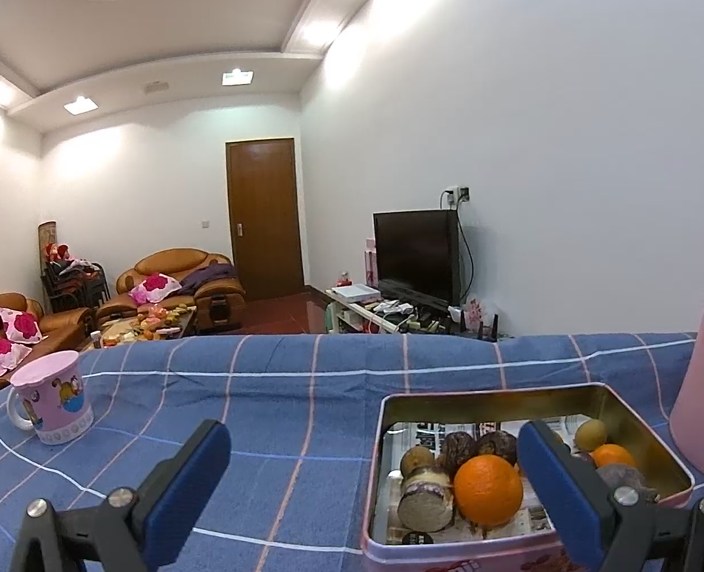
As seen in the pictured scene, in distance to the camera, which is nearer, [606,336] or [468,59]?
[606,336]

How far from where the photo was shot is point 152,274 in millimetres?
3423

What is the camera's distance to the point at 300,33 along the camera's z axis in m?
2.757

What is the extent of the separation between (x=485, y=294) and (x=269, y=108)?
3954mm

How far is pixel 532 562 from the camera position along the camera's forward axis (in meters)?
0.110

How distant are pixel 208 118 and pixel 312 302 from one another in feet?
9.096

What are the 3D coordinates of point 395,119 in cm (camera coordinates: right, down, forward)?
(27.1, -110.9, 210.5)

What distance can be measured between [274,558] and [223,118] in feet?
15.532

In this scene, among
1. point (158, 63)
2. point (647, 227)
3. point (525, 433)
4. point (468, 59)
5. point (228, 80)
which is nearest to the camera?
point (525, 433)

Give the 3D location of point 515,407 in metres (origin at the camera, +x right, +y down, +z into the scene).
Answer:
(0.138, 0.100, 0.256)

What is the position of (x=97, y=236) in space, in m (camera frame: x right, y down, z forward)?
(-3.167, -0.710, 3.452)

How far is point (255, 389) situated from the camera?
32.5 cm

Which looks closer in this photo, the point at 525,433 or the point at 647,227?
the point at 525,433

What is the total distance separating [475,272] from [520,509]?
59.60 inches

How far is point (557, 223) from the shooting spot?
1118 millimetres

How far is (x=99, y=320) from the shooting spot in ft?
8.869

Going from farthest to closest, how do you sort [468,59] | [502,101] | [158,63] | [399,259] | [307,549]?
[158,63]
[399,259]
[468,59]
[502,101]
[307,549]

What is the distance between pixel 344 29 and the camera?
2697 mm

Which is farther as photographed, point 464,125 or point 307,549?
point 464,125

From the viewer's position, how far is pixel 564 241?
1098mm

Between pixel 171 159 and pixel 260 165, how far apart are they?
3.851ft

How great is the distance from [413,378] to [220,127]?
455.8 cm

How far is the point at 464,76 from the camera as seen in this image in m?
1.442
